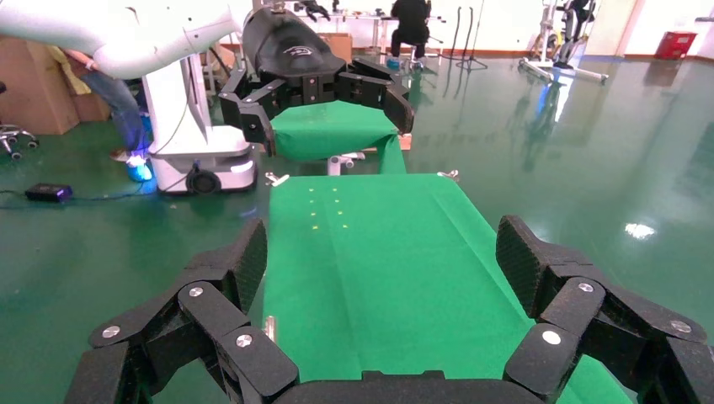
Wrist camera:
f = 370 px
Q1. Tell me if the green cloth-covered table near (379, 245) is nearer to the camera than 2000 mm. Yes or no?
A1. Yes.

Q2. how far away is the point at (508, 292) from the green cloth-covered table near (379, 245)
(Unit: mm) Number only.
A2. 293

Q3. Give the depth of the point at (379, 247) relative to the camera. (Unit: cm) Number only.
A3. 84.7

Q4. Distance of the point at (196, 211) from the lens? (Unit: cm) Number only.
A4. 173.1

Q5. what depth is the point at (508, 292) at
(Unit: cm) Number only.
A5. 72.6

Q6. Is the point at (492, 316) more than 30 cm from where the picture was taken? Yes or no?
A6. Yes.

